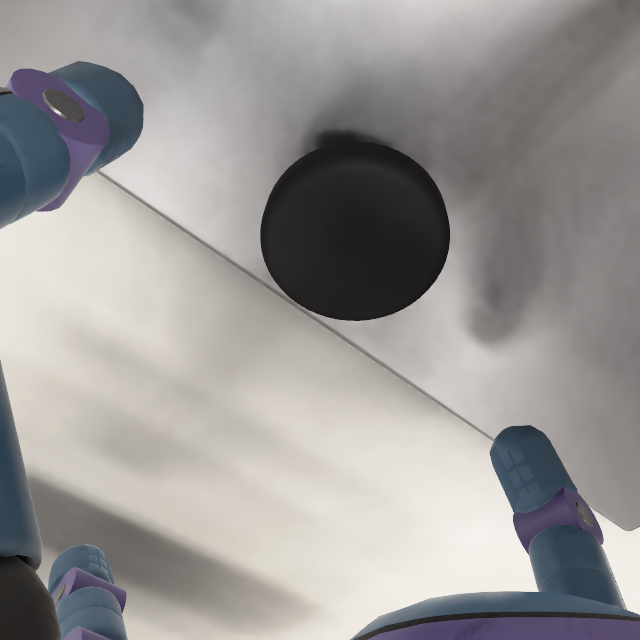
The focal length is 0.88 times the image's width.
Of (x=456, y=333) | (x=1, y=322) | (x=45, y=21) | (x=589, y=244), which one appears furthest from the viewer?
(x=1, y=322)

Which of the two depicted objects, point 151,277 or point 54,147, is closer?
point 54,147

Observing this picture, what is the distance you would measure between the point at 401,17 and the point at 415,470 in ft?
0.676

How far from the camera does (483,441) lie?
0.881ft

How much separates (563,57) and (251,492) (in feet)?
0.802

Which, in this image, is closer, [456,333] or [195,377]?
[456,333]

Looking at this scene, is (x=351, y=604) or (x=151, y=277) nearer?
(x=151, y=277)

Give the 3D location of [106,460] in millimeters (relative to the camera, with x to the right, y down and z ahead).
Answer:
(-111, 73, 295)

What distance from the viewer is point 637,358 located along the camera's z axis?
222 millimetres

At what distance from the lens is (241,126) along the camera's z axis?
17.7 centimetres

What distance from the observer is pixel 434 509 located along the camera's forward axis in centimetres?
30.3

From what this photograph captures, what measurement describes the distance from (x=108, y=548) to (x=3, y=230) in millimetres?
219

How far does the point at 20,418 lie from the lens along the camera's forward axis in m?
0.280

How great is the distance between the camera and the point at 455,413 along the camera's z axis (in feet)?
0.812

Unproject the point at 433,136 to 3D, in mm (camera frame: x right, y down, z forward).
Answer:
(35, -57, 175)

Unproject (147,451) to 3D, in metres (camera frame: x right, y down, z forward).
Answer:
(-0.088, 0.067, 0.289)

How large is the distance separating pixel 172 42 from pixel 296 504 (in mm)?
233

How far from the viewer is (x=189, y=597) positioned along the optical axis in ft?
1.240

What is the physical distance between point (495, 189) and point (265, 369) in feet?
0.402

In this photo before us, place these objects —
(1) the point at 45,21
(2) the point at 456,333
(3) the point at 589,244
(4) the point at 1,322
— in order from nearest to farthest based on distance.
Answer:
(1) the point at 45,21 → (3) the point at 589,244 → (2) the point at 456,333 → (4) the point at 1,322

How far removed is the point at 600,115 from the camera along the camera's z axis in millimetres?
168

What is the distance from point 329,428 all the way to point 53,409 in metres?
0.134

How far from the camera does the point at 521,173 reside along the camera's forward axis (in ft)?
0.592
